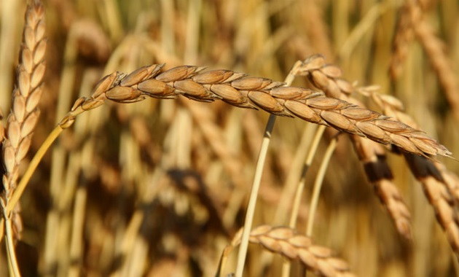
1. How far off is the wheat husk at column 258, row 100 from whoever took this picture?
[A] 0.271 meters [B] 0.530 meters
[A]
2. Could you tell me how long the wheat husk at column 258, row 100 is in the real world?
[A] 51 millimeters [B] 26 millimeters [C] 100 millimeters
[C]
